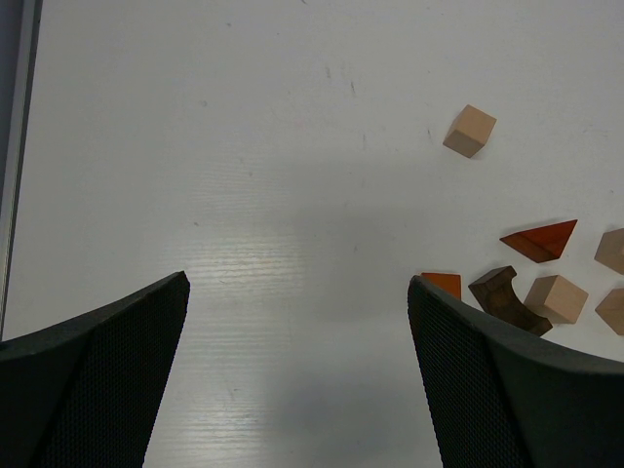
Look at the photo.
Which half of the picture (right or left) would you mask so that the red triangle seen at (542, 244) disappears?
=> Right.
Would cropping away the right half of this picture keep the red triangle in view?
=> No.
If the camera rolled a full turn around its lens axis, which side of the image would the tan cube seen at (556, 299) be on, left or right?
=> Right.
